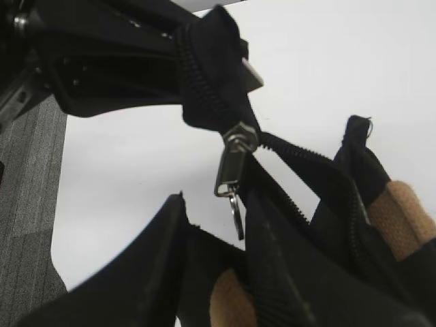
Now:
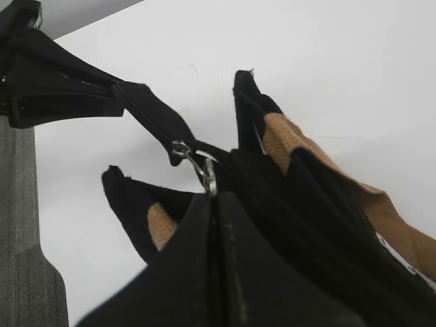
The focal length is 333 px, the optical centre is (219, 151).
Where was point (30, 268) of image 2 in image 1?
[23, 254]
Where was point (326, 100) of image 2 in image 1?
[394, 153]
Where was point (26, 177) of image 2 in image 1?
[39, 161]
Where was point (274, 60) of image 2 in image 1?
[336, 97]
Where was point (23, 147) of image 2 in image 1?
[42, 130]
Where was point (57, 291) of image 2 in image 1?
[45, 284]
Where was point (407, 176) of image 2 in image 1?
out of view
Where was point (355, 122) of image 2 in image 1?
[427, 186]
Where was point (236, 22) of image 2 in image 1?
[298, 49]
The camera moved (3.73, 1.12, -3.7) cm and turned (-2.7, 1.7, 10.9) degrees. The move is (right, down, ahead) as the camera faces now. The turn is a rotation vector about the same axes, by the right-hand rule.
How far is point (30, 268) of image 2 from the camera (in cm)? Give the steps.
Same point in image 1: (23, 254)
Lens distortion: small
Corrected for the turn = (23, 254) rotated by (2.7, -1.7, -10.9) degrees = (35, 275)
Parallax in y = 275 - 268 = 7 px, too small to triangulate
Depth by eye: about 124.3 cm
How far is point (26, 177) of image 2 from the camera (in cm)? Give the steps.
Same point in image 1: (39, 161)
Lens distortion: small
Corrected for the turn = (39, 161) rotated by (2.7, -1.7, -10.9) degrees = (30, 181)
Parallax in x = 30 - 26 = 4 px, too small to triangulate
Depth by eye: about 148.2 cm
